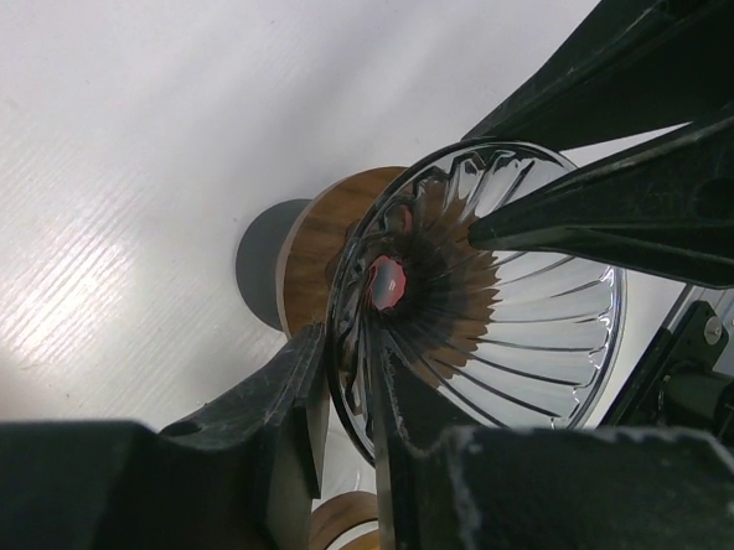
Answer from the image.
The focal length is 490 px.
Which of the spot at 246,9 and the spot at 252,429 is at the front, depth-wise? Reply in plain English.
The spot at 252,429 is closest.
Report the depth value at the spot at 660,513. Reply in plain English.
Somewhere near 0.030 m.
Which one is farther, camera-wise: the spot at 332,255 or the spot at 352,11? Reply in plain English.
My answer is the spot at 352,11.
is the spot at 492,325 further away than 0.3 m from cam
Nope.
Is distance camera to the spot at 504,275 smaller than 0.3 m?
Yep.
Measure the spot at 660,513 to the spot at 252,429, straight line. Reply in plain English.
Approximately 0.054 m.
